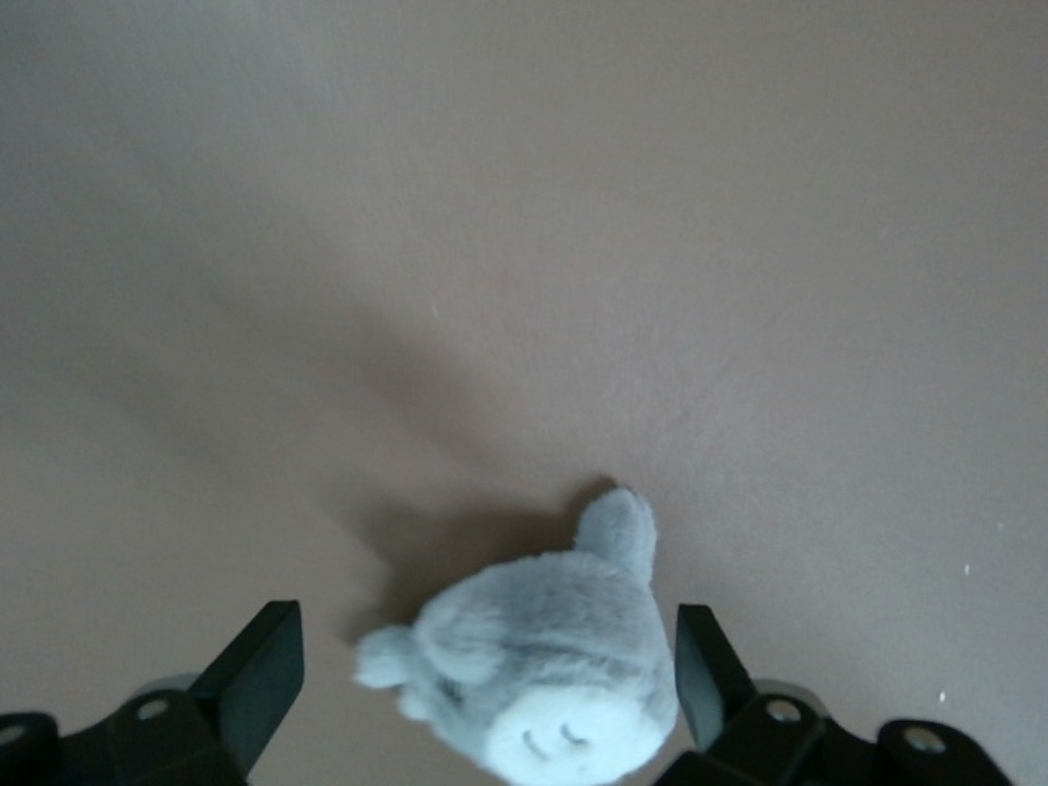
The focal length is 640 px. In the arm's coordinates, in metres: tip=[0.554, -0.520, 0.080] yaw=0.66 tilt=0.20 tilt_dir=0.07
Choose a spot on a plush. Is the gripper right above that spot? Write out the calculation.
Plush: pixel (541, 657)
Going straight down, the gripper lands at: (466, 522)
Offset right in the image ≈ 0.018 m
Offset up in the image ≈ -0.021 m
Image right, in the arm's axes = (cos(yaw), sin(yaw)) = (cos(0.66), sin(0.66)) = (0.790, 0.613)
Image up, in the arm's axes = (-sin(yaw), cos(yaw)) = (-0.613, 0.790)
Move = offset right × image right + offset up × image up = 0.018 × (0.790, 0.613) + (-0.021) × (-0.613, 0.790) = (0.027, -0.006) m
New position = tip + move = (0.554, -0.520) + (0.027, -0.006) = (0.581, -0.526) m
Distance to move = √(0.027² + (-0.006)²) = 0.028 m
Lined up (within 0.02 m)? 0.028 ≥ 0.02, so no
